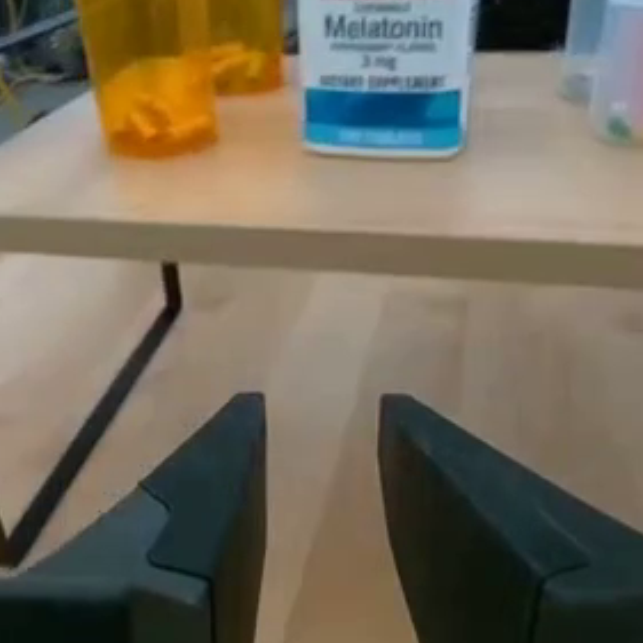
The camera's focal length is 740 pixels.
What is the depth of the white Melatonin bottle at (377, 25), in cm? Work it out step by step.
Actual span: about 4.8 cm
Edge pixels: (298, 25), (472, 25)
Apparent span = 472 - 298 = 174 px
Distance from the camera = focal length * actual span / apparent span = 740 * 4.8 / 174 = 20.4 cm
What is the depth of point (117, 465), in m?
0.33
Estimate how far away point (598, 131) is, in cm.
22.3
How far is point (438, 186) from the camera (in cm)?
20.4
